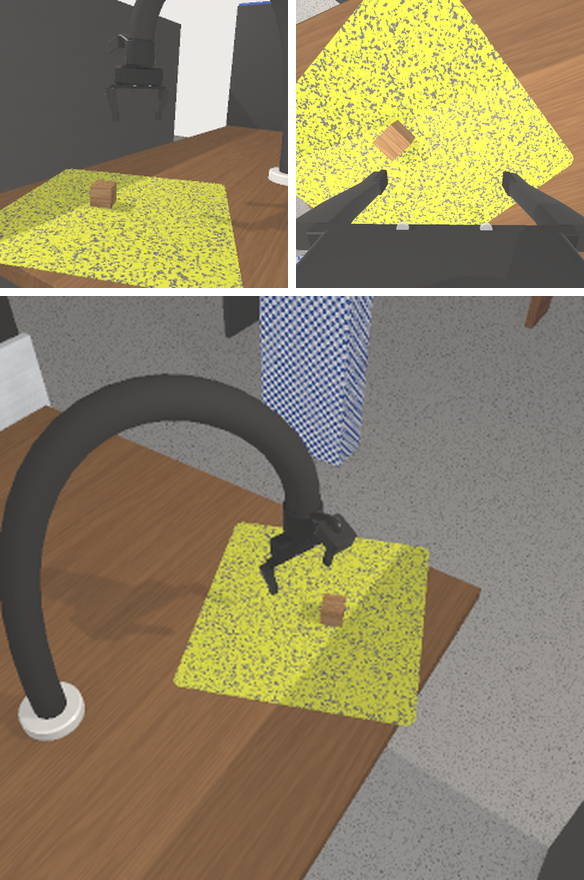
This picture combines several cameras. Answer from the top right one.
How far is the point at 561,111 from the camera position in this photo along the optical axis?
258 mm

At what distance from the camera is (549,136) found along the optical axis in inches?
10.60

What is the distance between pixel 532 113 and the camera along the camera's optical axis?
0.854ft

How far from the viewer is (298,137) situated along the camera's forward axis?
0.943 ft

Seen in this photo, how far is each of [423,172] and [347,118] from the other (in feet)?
0.465

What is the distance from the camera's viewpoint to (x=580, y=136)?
268 mm

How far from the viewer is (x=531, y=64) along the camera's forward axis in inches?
9.50

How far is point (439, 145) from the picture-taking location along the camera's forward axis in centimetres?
28.2

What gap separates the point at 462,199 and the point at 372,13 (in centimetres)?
30.2

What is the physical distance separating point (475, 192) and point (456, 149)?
3.37 inches

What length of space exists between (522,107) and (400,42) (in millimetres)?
192

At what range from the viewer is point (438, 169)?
0.966 ft

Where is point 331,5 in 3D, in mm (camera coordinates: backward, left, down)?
(-852, 497, -640)

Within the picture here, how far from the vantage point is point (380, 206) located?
1.053ft

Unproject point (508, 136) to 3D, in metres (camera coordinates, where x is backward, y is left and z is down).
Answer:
(-0.272, -0.107, -0.012)

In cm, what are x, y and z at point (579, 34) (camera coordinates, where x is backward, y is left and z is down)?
(-22.8, -18.4, -14.4)
